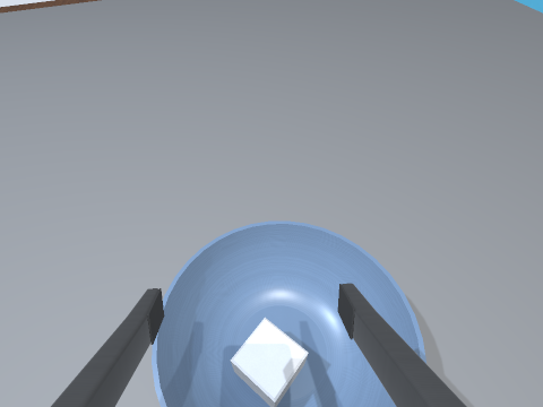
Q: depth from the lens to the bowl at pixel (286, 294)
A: 260 mm
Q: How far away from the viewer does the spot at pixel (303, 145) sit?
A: 390 mm
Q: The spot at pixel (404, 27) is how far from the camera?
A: 606 mm
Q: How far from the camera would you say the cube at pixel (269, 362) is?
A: 195 mm
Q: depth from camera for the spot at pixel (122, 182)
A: 348 mm
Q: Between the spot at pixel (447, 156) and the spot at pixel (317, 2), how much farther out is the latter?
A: 323 mm
